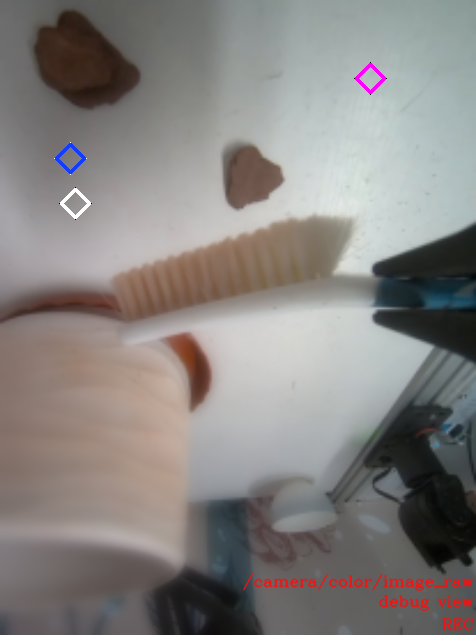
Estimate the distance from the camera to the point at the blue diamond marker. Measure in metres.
0.177
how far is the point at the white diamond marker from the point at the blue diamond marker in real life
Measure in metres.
0.032
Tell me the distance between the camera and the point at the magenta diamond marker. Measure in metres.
0.162
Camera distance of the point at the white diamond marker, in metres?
0.197
